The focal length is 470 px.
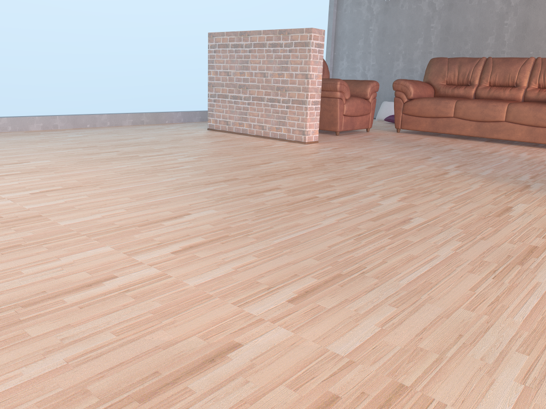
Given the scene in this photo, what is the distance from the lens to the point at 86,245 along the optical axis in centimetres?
168

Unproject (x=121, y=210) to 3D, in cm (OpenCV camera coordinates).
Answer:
(-68, 3, 212)

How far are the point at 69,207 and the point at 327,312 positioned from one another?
4.60 feet

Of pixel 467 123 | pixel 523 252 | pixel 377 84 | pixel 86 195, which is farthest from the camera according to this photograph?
pixel 377 84

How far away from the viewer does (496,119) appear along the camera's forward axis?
5.16m

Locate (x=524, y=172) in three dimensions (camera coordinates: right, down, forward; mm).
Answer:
(1856, -238, 3491)

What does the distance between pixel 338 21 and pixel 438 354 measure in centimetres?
796

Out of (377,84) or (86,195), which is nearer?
(86,195)

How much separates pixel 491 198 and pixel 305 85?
7.53 feet

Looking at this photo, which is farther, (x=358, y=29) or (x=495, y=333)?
(x=358, y=29)

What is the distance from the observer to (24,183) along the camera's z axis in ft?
8.30

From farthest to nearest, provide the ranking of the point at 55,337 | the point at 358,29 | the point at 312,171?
1. the point at 358,29
2. the point at 312,171
3. the point at 55,337

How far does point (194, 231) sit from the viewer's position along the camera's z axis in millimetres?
1870

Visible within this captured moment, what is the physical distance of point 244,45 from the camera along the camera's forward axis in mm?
4846

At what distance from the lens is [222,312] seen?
124cm

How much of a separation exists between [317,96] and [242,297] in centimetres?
350

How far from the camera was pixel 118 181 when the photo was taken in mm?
2669

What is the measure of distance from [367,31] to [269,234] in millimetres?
6885

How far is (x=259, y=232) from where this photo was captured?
1.89 meters

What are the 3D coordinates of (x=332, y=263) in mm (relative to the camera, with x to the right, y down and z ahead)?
(200, 200, 1593)

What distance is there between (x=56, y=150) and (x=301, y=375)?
3254 mm

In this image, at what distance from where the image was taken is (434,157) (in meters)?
4.04

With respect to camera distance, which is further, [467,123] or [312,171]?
[467,123]
